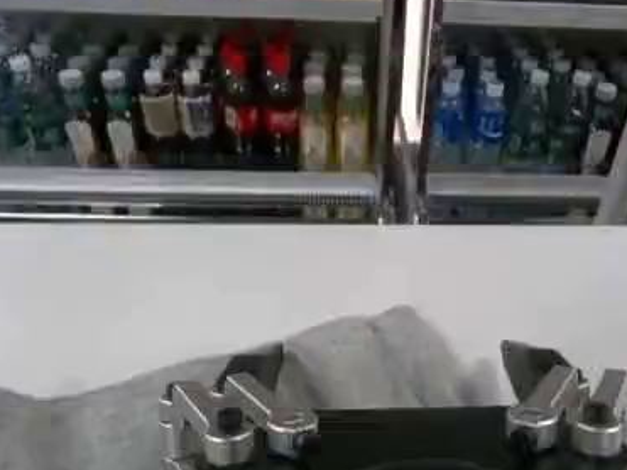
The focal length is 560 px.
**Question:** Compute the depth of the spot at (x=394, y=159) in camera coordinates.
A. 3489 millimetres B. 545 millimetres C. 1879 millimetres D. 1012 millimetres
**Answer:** D

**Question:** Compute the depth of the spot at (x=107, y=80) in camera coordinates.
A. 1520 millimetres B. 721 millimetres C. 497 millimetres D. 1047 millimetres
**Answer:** D

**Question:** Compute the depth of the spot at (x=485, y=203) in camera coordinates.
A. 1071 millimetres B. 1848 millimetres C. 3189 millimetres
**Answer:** A

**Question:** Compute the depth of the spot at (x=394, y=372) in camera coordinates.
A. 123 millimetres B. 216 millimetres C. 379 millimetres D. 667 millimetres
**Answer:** B

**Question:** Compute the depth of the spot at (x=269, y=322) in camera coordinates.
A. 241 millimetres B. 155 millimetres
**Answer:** A

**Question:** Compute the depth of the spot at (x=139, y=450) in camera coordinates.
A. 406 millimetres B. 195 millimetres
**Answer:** B

